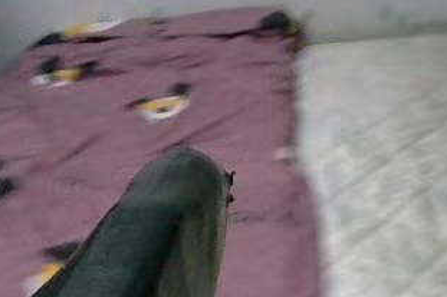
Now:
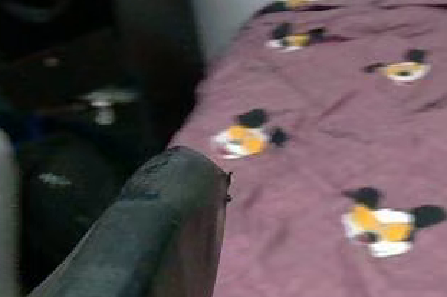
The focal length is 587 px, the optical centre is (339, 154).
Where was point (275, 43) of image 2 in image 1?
[42, 79]
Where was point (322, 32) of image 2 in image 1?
[94, 65]
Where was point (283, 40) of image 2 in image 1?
[52, 75]
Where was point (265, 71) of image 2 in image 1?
[19, 111]
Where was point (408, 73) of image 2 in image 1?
[167, 110]
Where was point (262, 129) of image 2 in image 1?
out of view
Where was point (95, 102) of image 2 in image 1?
out of view
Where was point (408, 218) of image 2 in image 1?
hidden
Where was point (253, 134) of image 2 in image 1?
out of view
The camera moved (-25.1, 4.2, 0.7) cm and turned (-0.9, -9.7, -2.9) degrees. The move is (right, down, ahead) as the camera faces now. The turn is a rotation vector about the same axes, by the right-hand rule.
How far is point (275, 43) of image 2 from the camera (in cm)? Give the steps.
Same point in image 1: (42, 79)
Lens distortion: small
With the camera's turn undone = (42, 79) rotated by (0.9, 9.7, 2.9) degrees = (161, 63)
Parallax in x = 161 - 275 = -114 px
Pixels from centre = 161 - 339 = -178 px
Depth = (focal length * move right - pixels from centre * move ahead) / parallax = (587 * (-25.1) - (-178) * 0.7) / (-114) = (-14733.7 - (-124.6)) / (-114) = -14609.1 / (-114) = 128.2 cm
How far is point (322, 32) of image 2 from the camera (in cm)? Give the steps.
Same point in image 1: (94, 65)
Lens distortion: small
With the camera's turn undone = (94, 65) rotated by (0.9, 9.7, 2.9) degrees = (208, 51)
Parallax in x = 208 - 322 = -114 px
Pixels from centre = 208 - 339 = -131 px
Depth = (focal length * move right - pixels from centre * move ahead) / parallax = (587 * (-25.1) - (-131) * 0.7) / (-114) = (-14733.7 - (-91.7)) / (-114) = -14642 / (-114) = 128.4 cm
